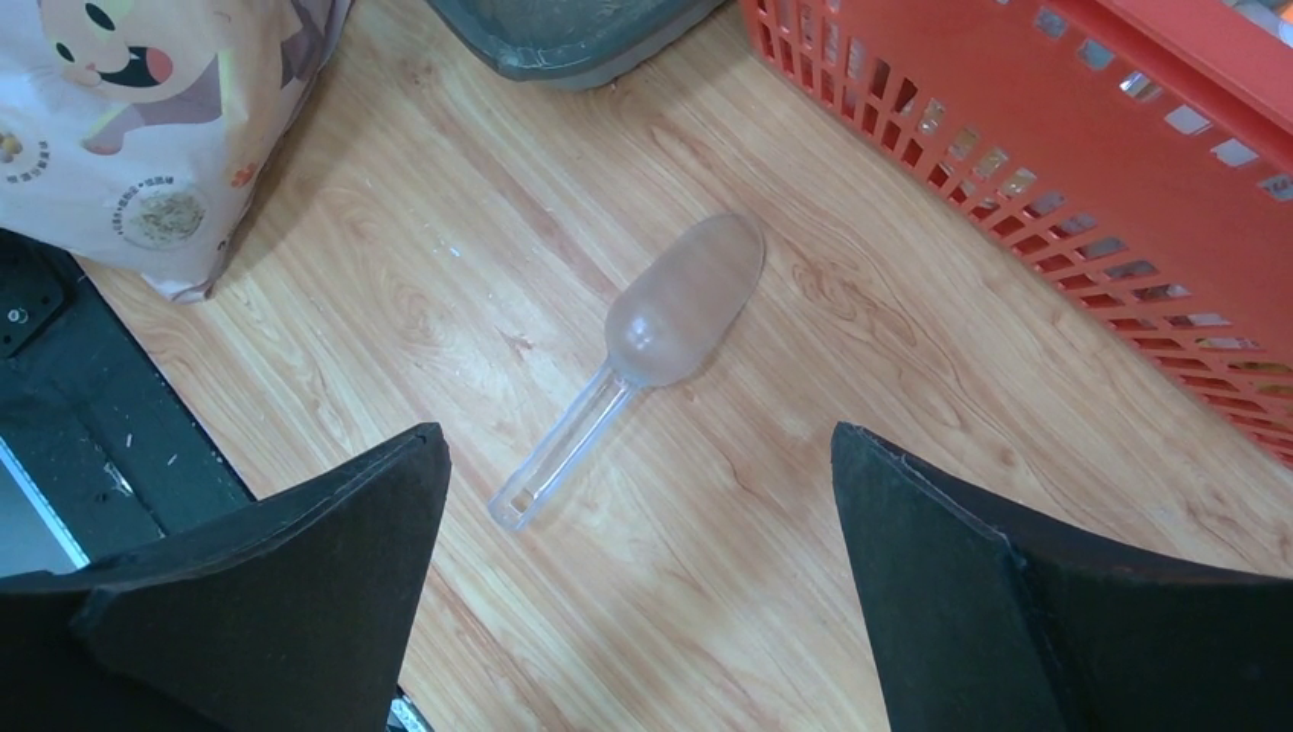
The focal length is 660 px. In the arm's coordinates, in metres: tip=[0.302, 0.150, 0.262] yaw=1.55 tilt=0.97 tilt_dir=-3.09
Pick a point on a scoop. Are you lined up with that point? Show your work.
Scoop: pixel (671, 316)
Where the gripper would land if it went straight down: (682, 429)
Error right in the image ≈ -0.003 m
Error up in the image ≈ 0.065 m
Image right, in the arm's axes = (cos(yaw), sin(yaw)) = (cos(1.55), sin(1.55)) = (0.021, 1.000)
Image up, in the arm's axes = (-sin(yaw), cos(yaw)) = (-1.000, 0.021)
Move = error right * image right + error up * image up = -0.003 * (0.021, 1.000) + 0.065 * (-1.000, 0.021) = (-0.065, -0.002) m
Goal = tip + move = (0.302, 0.150) + (-0.065, -0.002) = (0.237, 0.148) m
Distance to move = sqrt((-0.065)^2 + (-0.002)^2) = 0.065 m
Lined up (within 0.02 m)? 0.065 >= 0.02, so no
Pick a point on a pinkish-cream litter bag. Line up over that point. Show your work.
Pinkish-cream litter bag: pixel (154, 87)
Where the gripper would land if it went straight down: (682, 429)
Error right in the image ≈ -0.276 m
Error up in the image ≈ 0.186 m
Image right, in the arm's axes = (cos(yaw), sin(yaw)) = (cos(1.55), sin(1.55)) = (0.021, 1.000)
Image up, in the arm's axes = (-sin(yaw), cos(yaw)) = (-1.000, 0.021)
Move = error right * image right + error up * image up = -0.276 * (0.021, 1.000) + 0.186 * (-1.000, 0.021) = (-0.192, -0.272) m
Goal = tip + move = (0.302, 0.150) + (-0.192, -0.272) = (0.110, -0.122) m
Distance to move = sqrt((-0.192)^2 + (-0.272)^2) = 0.333 m
Lined up to begin with (within 0.02 m)? 0.333 >= 0.02, so no
